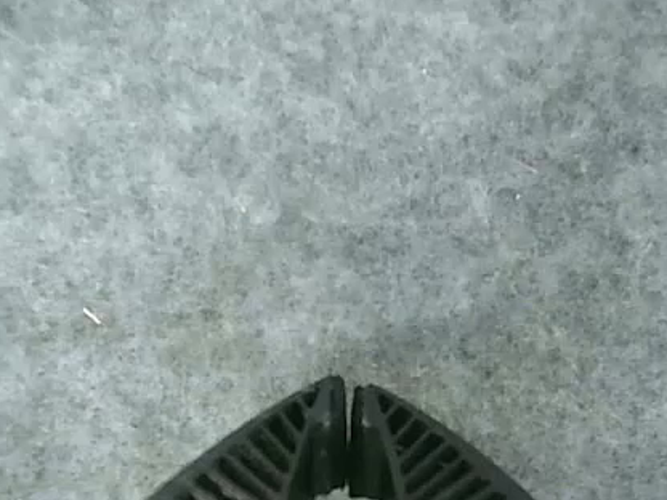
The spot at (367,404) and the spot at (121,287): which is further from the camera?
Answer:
spot at (121,287)
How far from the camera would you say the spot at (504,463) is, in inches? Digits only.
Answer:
5.4
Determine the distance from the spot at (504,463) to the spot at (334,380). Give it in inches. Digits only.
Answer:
1.5
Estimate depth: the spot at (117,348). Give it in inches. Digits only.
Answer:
5.5
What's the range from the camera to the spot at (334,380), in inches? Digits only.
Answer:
5.0
